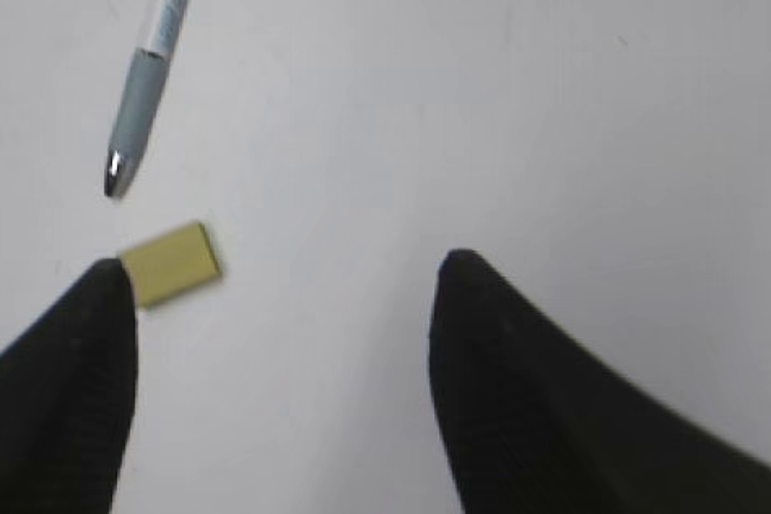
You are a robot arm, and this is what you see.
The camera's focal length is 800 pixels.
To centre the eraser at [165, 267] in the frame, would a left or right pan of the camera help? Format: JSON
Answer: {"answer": "left"}
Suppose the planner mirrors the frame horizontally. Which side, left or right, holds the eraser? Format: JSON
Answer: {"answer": "right"}
